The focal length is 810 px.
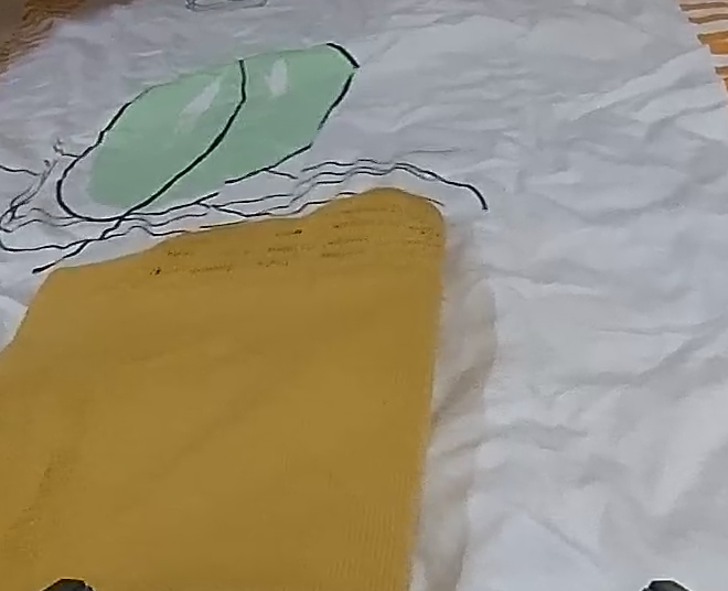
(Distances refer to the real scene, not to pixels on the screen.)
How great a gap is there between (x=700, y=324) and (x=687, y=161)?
0.13 meters

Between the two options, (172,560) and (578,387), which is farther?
(578,387)

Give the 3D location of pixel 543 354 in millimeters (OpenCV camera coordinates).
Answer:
(63, 20, 285)

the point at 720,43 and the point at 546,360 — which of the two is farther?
the point at 720,43

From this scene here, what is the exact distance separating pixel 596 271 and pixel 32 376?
0.744 ft

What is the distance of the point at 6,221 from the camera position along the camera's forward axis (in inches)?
21.09

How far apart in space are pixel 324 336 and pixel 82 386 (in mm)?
93

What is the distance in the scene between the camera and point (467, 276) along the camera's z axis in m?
0.33

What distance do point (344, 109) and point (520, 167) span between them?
0.16m

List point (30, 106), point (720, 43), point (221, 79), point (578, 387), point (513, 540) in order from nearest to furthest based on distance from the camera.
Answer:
point (513, 540)
point (578, 387)
point (720, 43)
point (221, 79)
point (30, 106)

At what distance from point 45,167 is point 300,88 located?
0.21 m

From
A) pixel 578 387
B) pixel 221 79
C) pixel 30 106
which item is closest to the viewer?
pixel 578 387

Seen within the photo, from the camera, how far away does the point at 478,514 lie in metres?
0.23

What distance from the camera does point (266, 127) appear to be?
54.3 cm

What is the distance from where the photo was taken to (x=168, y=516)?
0.23 metres

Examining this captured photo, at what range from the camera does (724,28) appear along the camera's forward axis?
51.9 centimetres

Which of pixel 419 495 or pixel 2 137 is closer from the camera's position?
pixel 419 495

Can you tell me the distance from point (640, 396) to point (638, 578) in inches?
2.86

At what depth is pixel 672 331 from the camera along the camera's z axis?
281mm

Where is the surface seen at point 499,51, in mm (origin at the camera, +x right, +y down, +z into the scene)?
(92, -171, 550)

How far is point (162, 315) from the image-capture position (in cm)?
31.4

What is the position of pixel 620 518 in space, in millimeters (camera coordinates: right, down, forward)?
(72, 61, 217)

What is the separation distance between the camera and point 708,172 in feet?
1.22
